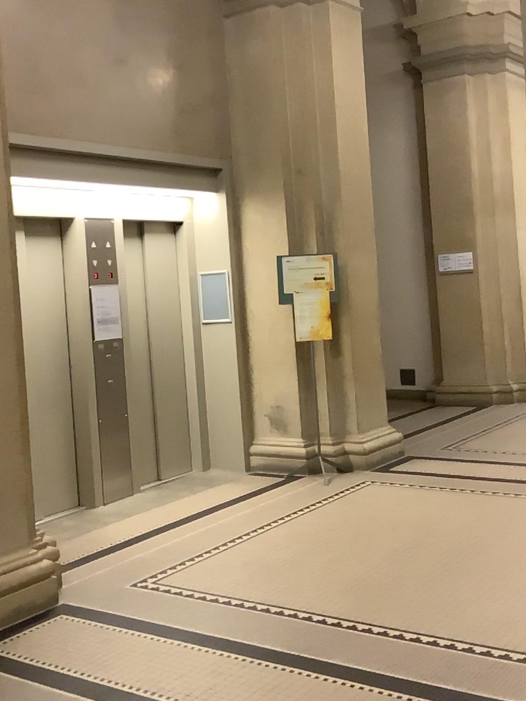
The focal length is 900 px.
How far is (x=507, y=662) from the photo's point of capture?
366 centimetres

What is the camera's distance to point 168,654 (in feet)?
13.0

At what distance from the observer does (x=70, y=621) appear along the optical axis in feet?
14.5

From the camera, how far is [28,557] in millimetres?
4676

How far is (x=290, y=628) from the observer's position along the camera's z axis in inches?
164

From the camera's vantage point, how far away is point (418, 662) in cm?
373

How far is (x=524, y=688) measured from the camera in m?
3.45

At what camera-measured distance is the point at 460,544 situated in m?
5.13
